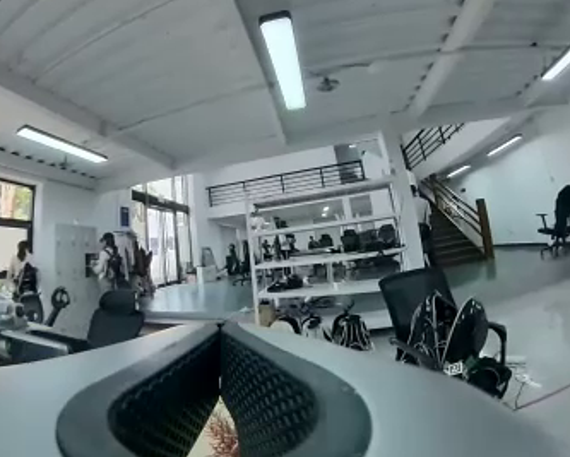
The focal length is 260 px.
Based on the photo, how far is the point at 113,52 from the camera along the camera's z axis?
146.5cm

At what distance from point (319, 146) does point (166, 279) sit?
13.680 feet

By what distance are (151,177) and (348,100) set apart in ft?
11.09

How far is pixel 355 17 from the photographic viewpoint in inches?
67.86

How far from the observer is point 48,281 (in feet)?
9.47

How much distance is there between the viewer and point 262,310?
3.20m

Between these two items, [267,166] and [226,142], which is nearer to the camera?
[226,142]

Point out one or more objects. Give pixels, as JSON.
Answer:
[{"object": "flower", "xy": [223, 435]}]

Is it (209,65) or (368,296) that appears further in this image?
(368,296)

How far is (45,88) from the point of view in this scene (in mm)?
1517

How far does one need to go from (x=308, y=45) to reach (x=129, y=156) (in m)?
3.24

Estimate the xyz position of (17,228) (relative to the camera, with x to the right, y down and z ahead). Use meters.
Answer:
(-4.225, 0.136, 2.767)

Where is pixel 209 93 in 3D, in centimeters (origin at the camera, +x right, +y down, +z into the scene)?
(-75.3, -143.7, 241.1)

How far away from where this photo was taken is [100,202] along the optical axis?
14.138 feet

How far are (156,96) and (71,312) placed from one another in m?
3.57

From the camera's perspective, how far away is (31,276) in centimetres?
268.9

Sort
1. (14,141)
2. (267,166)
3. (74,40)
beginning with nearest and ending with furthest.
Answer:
1. (74,40)
2. (14,141)
3. (267,166)

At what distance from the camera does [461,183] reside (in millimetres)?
6074
